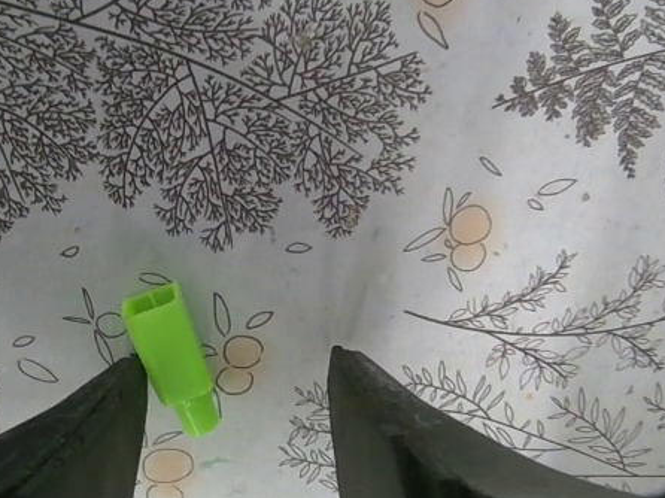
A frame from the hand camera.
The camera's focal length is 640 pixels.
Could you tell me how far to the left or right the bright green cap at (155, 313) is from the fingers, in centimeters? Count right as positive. -1.7
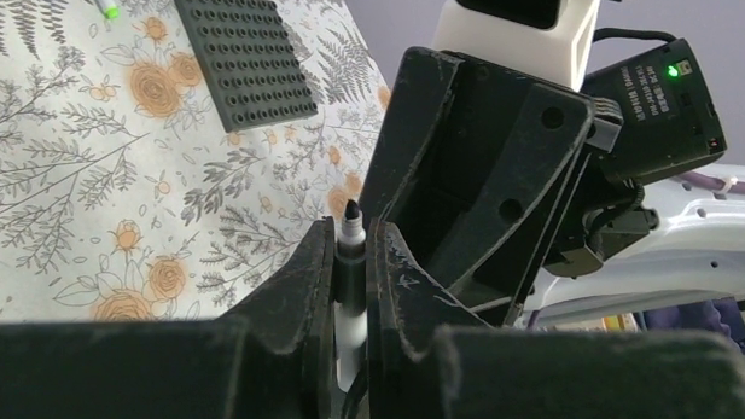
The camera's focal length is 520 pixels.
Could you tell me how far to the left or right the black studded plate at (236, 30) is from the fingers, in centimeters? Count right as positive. -11.6
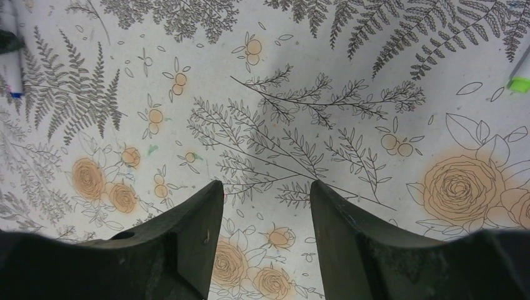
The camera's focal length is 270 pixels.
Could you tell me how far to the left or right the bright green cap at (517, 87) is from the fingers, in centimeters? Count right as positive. +12.8
